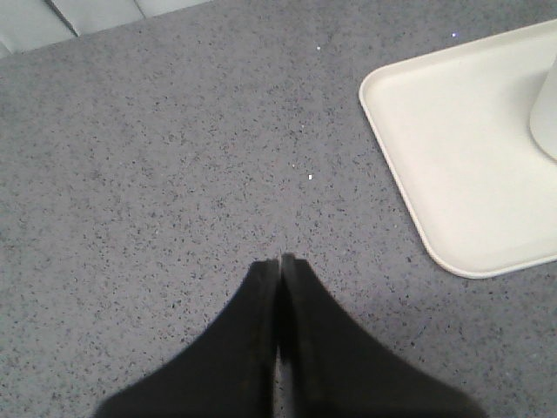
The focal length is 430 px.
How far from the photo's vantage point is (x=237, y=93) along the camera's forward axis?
1.465ft

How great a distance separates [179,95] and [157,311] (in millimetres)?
233

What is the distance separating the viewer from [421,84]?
1.328 ft

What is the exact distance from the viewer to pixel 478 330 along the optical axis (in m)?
0.285

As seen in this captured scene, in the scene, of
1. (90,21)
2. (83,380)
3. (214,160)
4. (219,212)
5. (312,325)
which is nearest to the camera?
(312,325)

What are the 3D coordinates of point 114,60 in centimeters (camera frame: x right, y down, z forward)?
(-19.5, -15.3, 50.9)

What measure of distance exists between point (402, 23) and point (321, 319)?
443 millimetres

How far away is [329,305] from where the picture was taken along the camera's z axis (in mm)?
92

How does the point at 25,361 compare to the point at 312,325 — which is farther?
the point at 25,361

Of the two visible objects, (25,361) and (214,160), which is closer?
(25,361)

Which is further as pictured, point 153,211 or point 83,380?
point 153,211

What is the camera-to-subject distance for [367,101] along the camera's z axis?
402 mm

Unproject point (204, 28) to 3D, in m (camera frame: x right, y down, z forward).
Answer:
(-0.089, -0.193, 0.514)

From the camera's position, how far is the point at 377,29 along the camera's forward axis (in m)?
0.462

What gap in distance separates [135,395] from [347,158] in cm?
33.3

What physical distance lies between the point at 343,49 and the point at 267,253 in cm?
24.3

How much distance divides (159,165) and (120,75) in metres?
0.151

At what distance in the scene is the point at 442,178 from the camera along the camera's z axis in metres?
0.349

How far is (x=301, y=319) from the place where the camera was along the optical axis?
0.085 m

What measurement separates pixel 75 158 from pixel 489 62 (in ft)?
1.358

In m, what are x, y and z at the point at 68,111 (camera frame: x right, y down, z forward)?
(-0.233, -0.087, 0.474)

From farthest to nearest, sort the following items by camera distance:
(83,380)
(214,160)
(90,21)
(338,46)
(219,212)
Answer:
(90,21) > (338,46) > (214,160) > (219,212) > (83,380)

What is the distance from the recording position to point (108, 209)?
1.291ft
